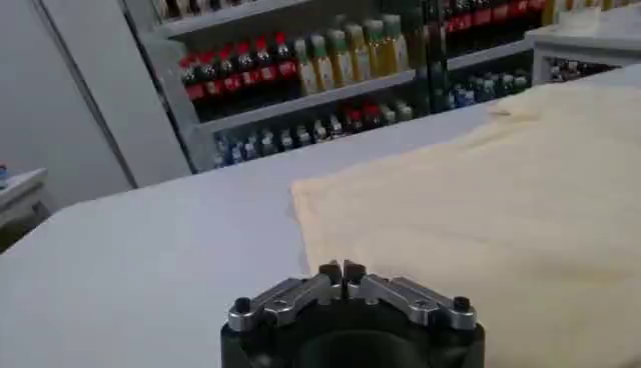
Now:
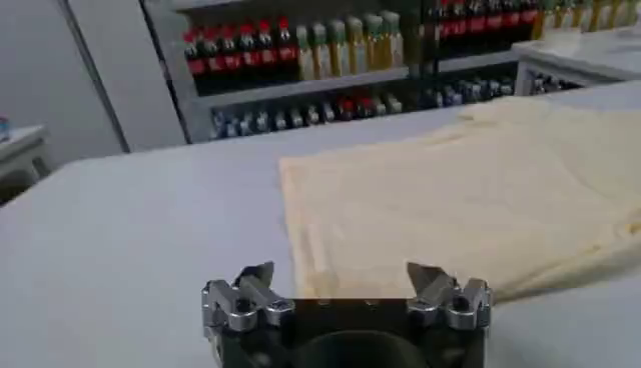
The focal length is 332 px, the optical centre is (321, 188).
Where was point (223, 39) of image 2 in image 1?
[220, 61]
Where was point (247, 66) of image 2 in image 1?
[247, 86]
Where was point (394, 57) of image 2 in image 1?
[398, 60]
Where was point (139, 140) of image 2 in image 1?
[145, 172]
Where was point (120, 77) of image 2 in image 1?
[122, 111]
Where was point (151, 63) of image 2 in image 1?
[151, 94]
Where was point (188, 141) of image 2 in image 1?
[193, 170]
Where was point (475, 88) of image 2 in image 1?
[487, 83]
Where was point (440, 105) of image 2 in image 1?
[452, 105]
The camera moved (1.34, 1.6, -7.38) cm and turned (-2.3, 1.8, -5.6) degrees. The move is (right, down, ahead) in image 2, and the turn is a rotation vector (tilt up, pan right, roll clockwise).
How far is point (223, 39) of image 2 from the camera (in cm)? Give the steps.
Same point in image 1: (220, 61)
Lens distortion: small
With the camera's turn undone = (220, 61) rotated by (2.3, -1.8, 5.6) degrees = (221, 34)
Disparity in y = 34 - 39 = -5 px, too small to triangulate
Depth ≈ 127.0 cm
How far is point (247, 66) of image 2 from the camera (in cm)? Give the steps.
Same point in image 1: (247, 86)
Lens distortion: small
With the camera's turn undone = (247, 86) rotated by (2.3, -1.8, 5.6) degrees = (246, 63)
Disparity in y = 63 - 66 = -3 px, too small to triangulate
Depth ≈ 131.5 cm
